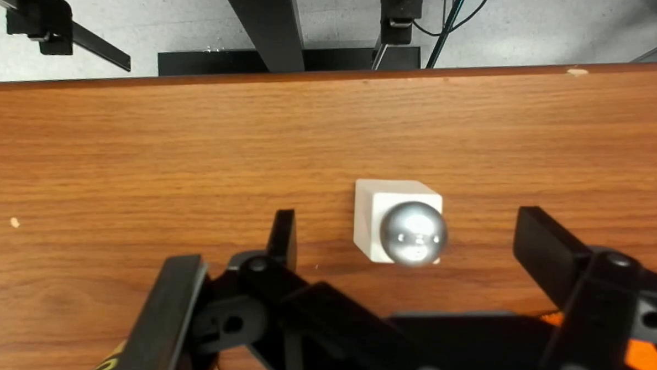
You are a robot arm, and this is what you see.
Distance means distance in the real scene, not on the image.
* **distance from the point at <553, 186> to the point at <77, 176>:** 269 mm.
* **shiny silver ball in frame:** Yes.
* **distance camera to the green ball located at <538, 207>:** No green ball in this image.
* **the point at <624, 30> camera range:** 984 mm.
